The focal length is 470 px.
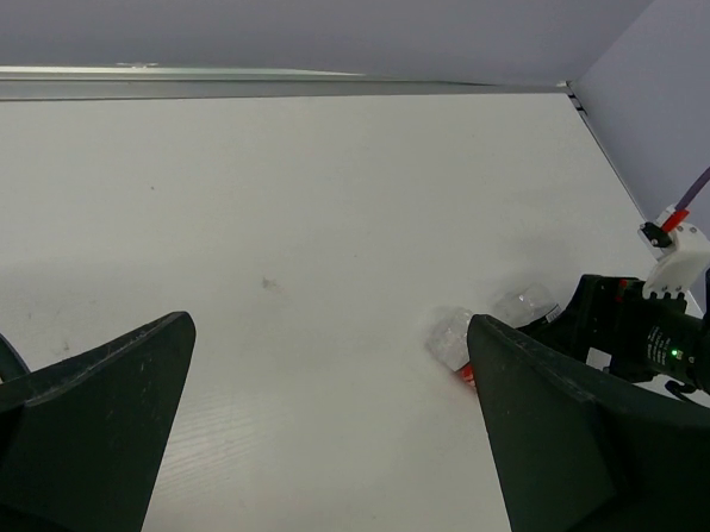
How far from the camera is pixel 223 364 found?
1.441 ft

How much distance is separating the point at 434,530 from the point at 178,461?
24.4 centimetres

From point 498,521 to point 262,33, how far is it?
598 mm

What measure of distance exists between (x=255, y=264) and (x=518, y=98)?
54.9cm

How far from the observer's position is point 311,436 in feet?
1.43

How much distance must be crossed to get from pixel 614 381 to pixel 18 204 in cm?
52.3

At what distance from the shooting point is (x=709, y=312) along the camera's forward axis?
35.1 centimetres

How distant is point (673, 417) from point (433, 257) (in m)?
0.51

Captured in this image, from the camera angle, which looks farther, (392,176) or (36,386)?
(392,176)

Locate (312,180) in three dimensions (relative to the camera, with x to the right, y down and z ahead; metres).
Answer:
(-0.051, -0.104, 0.568)

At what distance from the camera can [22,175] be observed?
0.46 m

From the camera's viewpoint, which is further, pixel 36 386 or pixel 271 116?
pixel 271 116

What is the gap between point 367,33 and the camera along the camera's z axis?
611 mm

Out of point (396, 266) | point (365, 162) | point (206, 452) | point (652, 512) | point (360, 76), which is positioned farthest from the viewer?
point (360, 76)

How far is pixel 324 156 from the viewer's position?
590 millimetres

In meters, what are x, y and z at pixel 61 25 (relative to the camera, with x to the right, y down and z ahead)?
(-0.298, -0.244, 0.464)

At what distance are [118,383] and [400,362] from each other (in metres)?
0.42

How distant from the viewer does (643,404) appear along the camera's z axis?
0.249 feet

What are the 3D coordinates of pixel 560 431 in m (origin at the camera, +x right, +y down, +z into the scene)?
(0.038, 0.031, 0.086)

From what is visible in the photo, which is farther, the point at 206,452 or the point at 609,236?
the point at 609,236

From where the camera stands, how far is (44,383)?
3.40 inches

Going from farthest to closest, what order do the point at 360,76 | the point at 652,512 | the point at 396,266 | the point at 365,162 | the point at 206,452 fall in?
the point at 360,76 → the point at 365,162 → the point at 396,266 → the point at 206,452 → the point at 652,512

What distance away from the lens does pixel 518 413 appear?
0.348 ft
